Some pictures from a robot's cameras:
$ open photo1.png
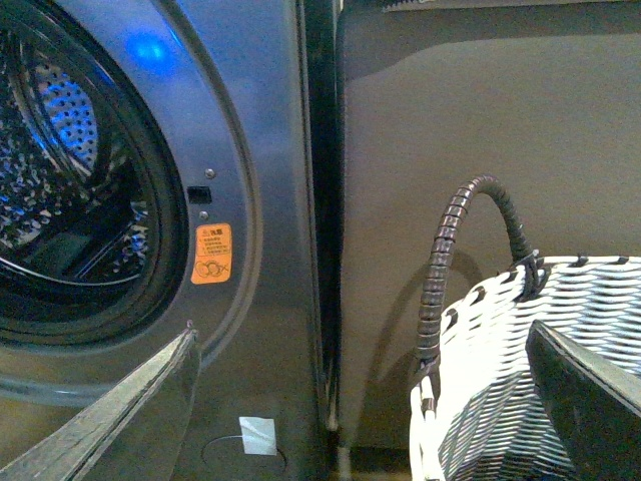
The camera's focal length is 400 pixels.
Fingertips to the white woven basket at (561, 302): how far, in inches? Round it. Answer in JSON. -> {"value_in": 12}
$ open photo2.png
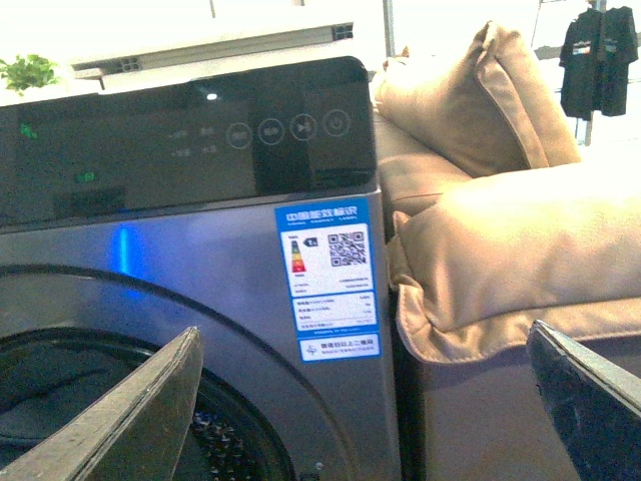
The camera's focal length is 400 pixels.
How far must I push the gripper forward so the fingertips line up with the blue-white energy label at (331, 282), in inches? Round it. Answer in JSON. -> {"value_in": 7}
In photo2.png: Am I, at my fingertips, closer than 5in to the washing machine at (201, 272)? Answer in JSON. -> {"value": false}
